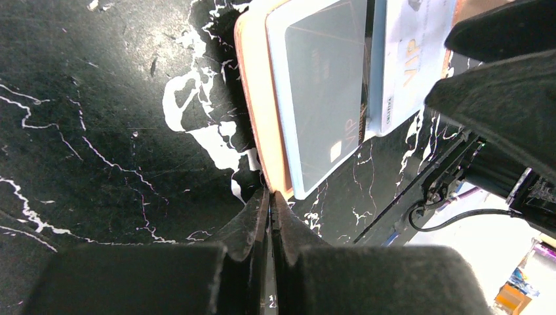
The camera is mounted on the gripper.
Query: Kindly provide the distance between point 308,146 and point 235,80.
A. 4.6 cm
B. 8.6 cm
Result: A. 4.6 cm
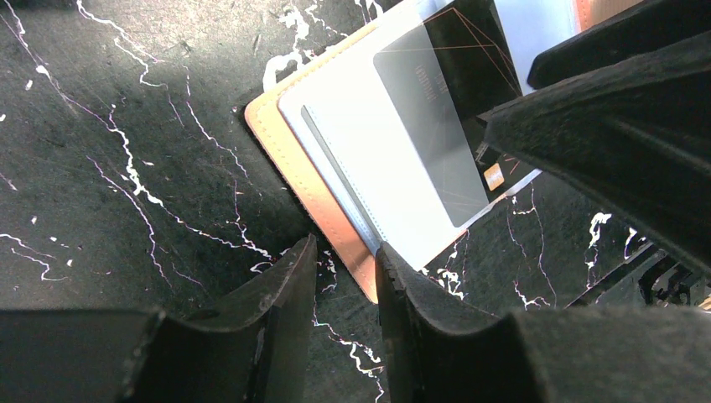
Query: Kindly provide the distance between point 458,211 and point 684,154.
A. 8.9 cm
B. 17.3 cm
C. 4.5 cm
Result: A. 8.9 cm
